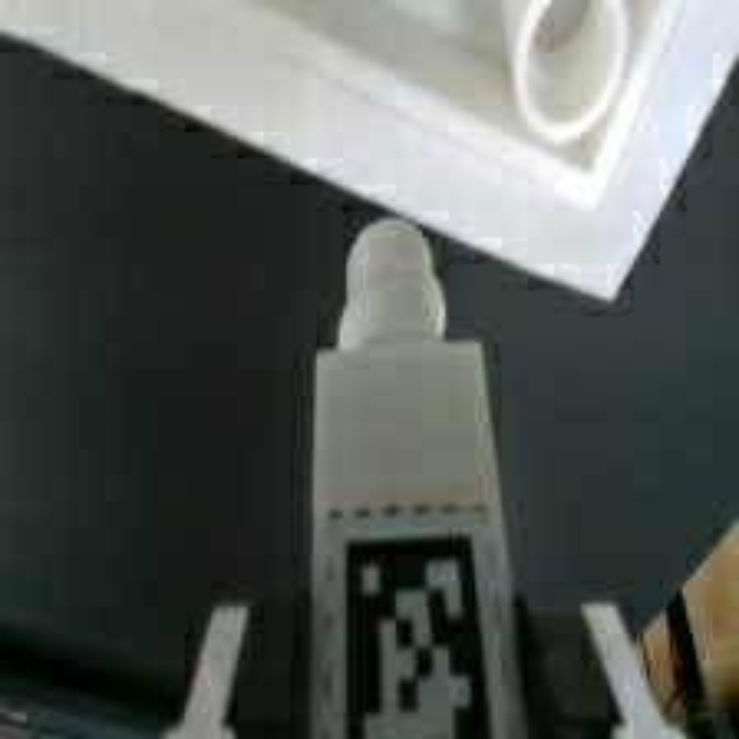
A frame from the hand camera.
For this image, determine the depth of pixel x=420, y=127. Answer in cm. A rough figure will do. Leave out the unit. 16
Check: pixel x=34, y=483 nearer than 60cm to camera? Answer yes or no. Yes.
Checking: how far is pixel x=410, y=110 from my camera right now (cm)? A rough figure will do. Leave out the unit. 16
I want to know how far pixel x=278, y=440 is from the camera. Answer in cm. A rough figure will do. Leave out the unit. 28
